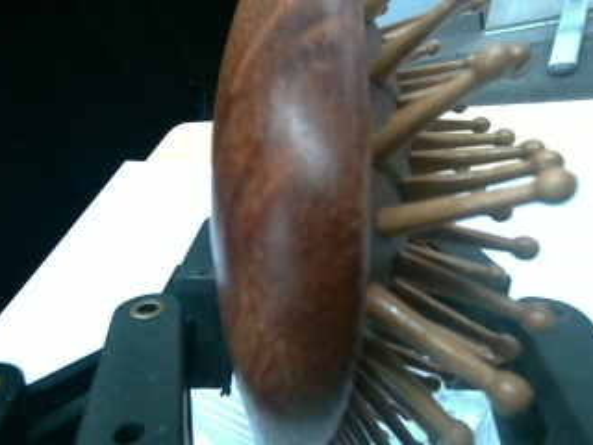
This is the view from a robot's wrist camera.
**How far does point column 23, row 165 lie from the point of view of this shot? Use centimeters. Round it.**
106 centimeters

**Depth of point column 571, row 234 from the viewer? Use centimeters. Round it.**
24 centimeters

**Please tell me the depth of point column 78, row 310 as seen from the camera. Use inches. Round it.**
15 inches

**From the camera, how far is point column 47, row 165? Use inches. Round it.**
44 inches

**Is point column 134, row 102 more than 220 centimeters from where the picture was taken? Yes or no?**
no

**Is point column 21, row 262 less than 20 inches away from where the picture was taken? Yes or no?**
no

